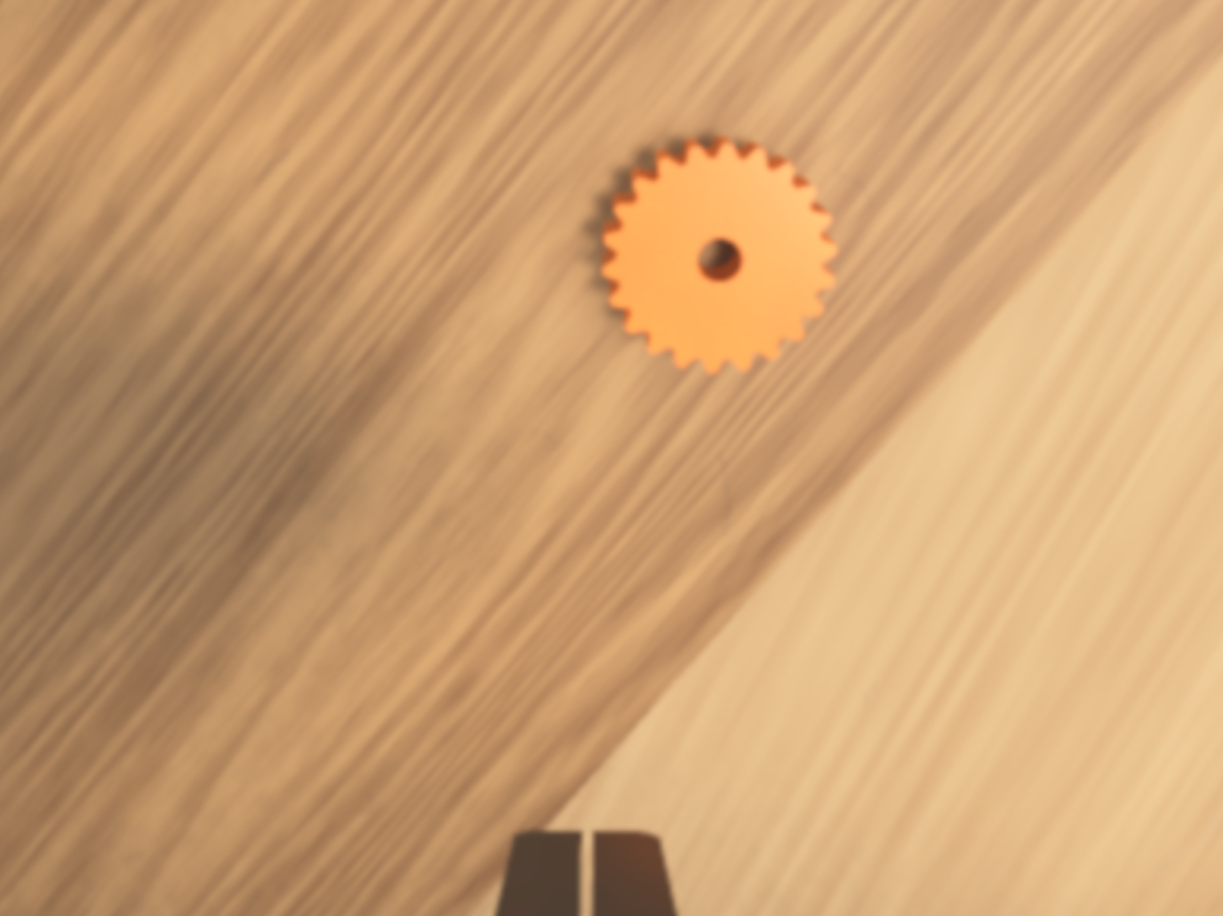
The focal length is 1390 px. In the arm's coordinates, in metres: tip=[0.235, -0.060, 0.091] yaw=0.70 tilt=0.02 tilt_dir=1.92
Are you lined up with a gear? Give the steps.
Gear: at (727, 293)
Going straight down, the gripper lands at: (588, 398)
Offset right in the picture ≈ 0.022 m
Offset up in the picture ≈ 0.022 m
Picture right, in the arm's axes = (cos(yaw), sin(yaw)) = (cos(0.70), sin(0.70)) = (0.765, 0.644)
Picture up, in the arm's axes = (-sin(yaw), cos(yaw)) = (-0.644, 0.765)
Move = offset right × picture right + offset up × picture up = 0.022 × (0.765, 0.644) + 0.022 × (-0.644, 0.765) = (0.003, 0.031) m
Target = tip + move = (0.235, -0.060) + (0.003, 0.031) = (0.238, -0.029) m
Distance to move = √(0.003² + 0.031²) = 0.031 m
Lined up (within 0.02 m)? 0.031 ≥ 0.02, so no
